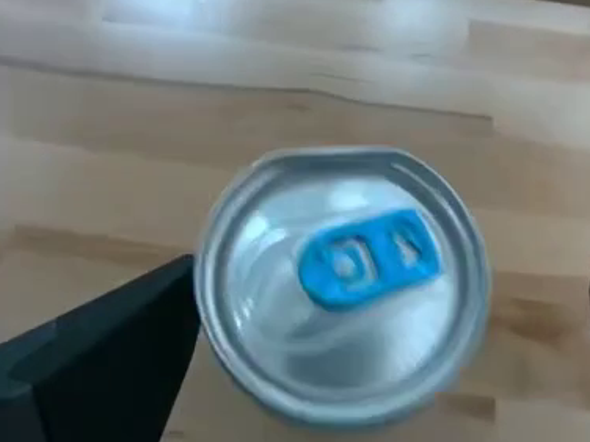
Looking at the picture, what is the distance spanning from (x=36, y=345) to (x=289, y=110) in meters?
0.218

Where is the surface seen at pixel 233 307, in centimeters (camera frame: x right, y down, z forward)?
(-1.2, 1.7, 10.2)

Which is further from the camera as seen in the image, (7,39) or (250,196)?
(7,39)

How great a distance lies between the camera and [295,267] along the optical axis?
0.104 metres

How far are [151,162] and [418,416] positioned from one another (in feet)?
0.568

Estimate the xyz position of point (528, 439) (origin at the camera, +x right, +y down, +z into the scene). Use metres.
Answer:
(0.093, 0.087, 0.196)

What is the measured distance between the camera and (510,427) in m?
0.198

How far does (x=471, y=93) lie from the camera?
0.892 ft

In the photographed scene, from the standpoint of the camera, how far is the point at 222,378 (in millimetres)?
214

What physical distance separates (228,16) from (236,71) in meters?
0.045

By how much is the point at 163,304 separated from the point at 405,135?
20.0 centimetres

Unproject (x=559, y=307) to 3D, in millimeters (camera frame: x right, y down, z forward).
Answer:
(119, 39, 217)

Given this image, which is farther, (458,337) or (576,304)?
(576,304)

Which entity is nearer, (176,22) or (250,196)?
(250,196)

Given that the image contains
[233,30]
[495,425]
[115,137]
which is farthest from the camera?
[233,30]

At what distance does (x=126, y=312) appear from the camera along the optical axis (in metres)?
0.080

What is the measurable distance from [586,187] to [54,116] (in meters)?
0.279

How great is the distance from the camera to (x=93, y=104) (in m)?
0.281

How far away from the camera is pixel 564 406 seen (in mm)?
200

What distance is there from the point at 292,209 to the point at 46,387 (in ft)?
0.193

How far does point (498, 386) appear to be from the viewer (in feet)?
0.673

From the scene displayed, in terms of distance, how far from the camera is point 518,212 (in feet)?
0.783

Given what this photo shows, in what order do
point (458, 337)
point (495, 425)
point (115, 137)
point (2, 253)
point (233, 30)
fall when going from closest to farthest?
point (458, 337) → point (495, 425) → point (2, 253) → point (115, 137) → point (233, 30)
